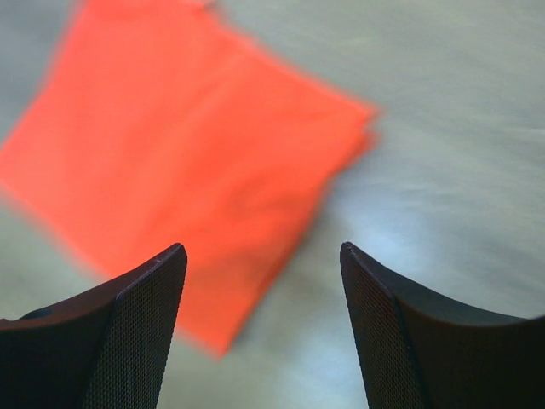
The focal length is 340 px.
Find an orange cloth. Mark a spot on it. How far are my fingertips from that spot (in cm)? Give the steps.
Where the fingertips would meet: at (261, 250), depth ≈ 14.9 cm
Orange cloth: at (165, 132), depth ≈ 27.3 cm
Forward = object depth - fingertip depth = 27.3 - 14.9 = 12.4 cm
Right of the fingertips ≈ -8.3 cm
Down from the fingertips ≈ -8.0 cm
Total distance = √(forward² + right² + down²) = √(12.4² + (-8.3)² + (-8.0)²) = 16.9 cm
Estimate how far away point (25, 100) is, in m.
0.294
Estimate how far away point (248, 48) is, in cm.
26.5
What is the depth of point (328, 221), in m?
0.252
